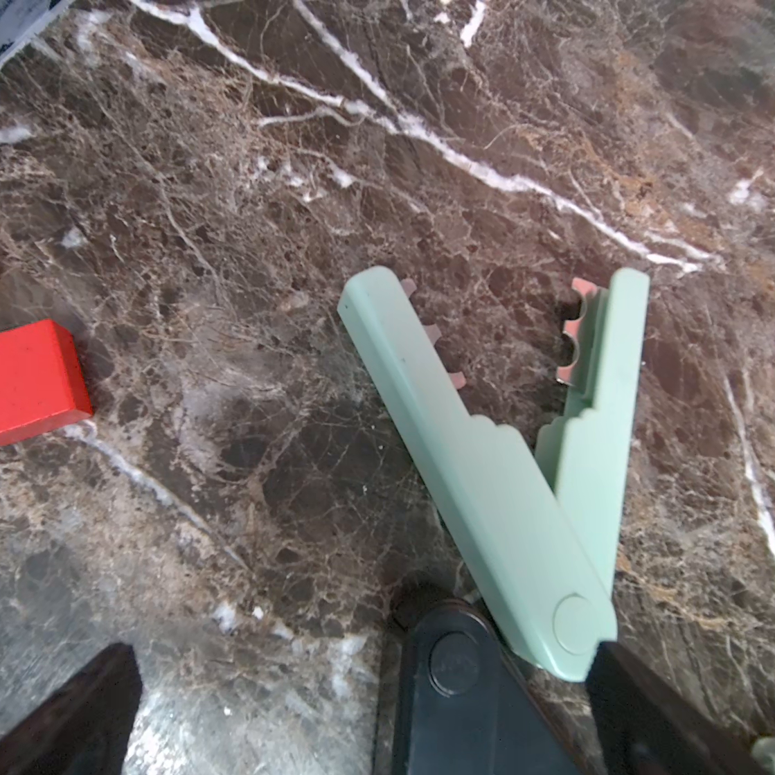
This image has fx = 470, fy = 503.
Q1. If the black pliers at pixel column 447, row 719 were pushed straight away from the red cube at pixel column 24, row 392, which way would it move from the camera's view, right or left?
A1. right

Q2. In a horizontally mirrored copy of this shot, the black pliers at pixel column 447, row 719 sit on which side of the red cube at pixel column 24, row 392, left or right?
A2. left

